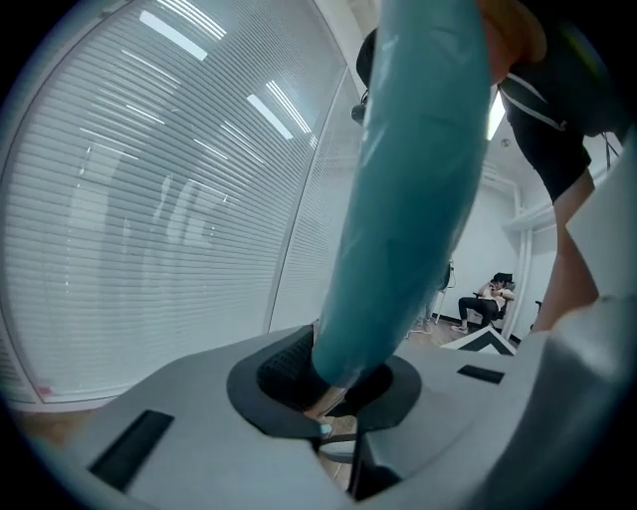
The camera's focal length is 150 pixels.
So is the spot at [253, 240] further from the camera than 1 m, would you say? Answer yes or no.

no

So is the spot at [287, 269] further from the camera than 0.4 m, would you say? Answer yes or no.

yes

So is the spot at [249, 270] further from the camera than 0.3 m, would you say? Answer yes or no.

yes

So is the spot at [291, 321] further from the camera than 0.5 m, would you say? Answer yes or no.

yes

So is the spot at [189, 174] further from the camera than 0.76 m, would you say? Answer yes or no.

no

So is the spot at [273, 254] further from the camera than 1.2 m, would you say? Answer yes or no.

no

